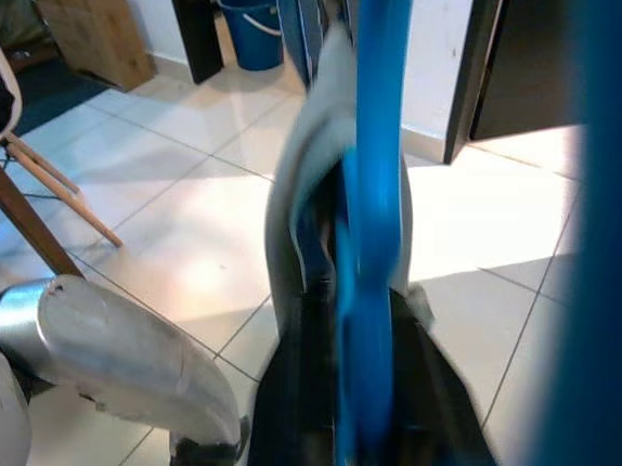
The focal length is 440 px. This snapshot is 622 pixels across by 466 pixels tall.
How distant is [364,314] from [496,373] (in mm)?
893

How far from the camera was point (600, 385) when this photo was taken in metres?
0.070

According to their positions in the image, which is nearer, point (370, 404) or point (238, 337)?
point (370, 404)

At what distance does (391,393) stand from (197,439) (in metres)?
0.452

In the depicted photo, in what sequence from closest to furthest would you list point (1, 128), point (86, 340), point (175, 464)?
1. point (86, 340)
2. point (175, 464)
3. point (1, 128)

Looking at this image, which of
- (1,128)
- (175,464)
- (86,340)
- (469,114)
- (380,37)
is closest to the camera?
(380,37)

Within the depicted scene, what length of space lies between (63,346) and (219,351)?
60.2cm

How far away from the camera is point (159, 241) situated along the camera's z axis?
1.100 m

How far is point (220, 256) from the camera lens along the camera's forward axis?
105.8cm

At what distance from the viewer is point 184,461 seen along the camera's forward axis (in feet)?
1.577

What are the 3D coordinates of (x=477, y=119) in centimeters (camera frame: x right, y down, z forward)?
(44.3, -30.3, 116.5)

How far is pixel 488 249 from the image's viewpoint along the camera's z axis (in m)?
1.036

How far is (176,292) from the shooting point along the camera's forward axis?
3.253ft

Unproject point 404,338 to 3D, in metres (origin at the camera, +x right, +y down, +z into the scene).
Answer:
(0.016, 0.018, 0.075)

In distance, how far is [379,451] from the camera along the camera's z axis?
70mm

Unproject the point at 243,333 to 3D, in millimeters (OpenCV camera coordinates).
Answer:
(-142, 209, 916)

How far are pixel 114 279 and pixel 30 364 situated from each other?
2.522 ft

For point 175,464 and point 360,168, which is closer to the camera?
point 360,168

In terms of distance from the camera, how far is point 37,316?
30.4cm

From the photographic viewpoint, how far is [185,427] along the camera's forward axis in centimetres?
43.5

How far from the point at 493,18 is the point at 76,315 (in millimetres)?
1008

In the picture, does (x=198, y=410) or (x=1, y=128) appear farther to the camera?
(x=1, y=128)
